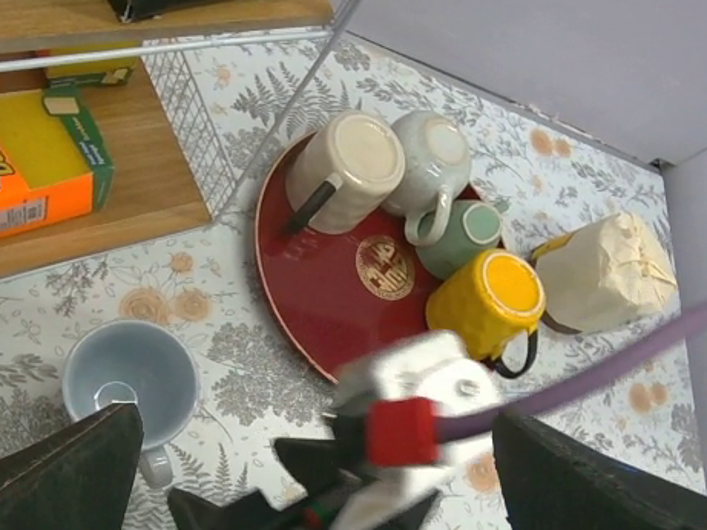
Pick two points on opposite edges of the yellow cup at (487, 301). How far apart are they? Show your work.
Real size ≈ 9.9 cm
Edges: (451, 276), (538, 337)
Size in pixels = √((538 - 451)² + (337 - 276)²) = 106 px
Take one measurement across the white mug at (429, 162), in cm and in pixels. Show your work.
Real size ≈ 12.7 cm
Edges: (420, 246), (435, 113)
Size in pixels = √((435 - 420)² + (246 - 113)²) = 134 px
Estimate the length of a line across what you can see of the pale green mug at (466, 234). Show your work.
Real size ≈ 9.0 cm
Edges: (433, 275), (491, 205)
Size in pixels = √((491 - 433)² + (275 - 205)²) = 91 px
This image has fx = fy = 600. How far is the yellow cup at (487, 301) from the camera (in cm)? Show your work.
Depth = focal length · real size / size in pixels = 600 · 9.9 / 106 = 56.0 cm
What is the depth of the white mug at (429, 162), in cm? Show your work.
Depth = focal length · real size / size in pixels = 600 · 12.7 / 134 = 56.9 cm
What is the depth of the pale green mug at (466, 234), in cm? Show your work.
Depth = focal length · real size / size in pixels = 600 · 9.0 / 91 = 59.3 cm
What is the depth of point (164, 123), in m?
0.534
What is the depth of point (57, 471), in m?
0.103
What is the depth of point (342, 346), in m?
0.570
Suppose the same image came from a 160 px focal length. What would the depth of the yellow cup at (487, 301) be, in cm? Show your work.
Depth = focal length · real size / size in pixels = 160 · 9.9 / 106 = 14.9 cm
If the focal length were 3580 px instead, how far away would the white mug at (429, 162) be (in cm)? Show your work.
Depth = focal length · real size / size in pixels = 3580 · 12.7 / 134 = 339.3 cm
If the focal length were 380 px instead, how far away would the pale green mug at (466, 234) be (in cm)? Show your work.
Depth = focal length · real size / size in pixels = 380 · 9.0 / 91 = 37.6 cm
